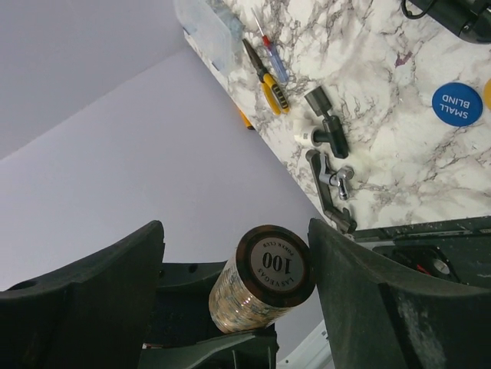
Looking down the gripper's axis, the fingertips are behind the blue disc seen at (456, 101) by 17.7 cm.
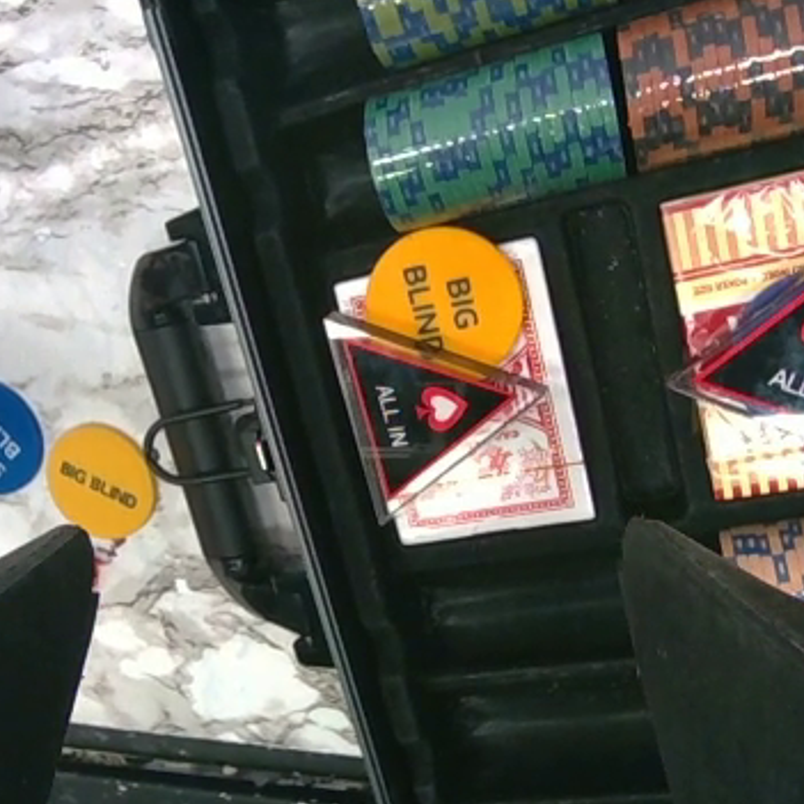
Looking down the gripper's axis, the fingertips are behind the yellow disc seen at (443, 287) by 12.6 cm.
